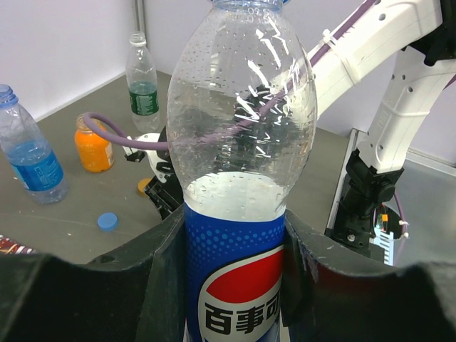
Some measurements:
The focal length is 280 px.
Considering only the vertical axis of the image, is the white cap near (138,37) down or up from the blue cap near (108,221)?
Up
Does the orange bottle need to be pushed right or left to be horizontally centred in the photo?
Right
Is the blue cap near (108,221) too wide to fit between the fingers when they open to 8cm?
No
Toward the blue cap near (108,221), does the orange bottle need to move up or down in the image?
Down
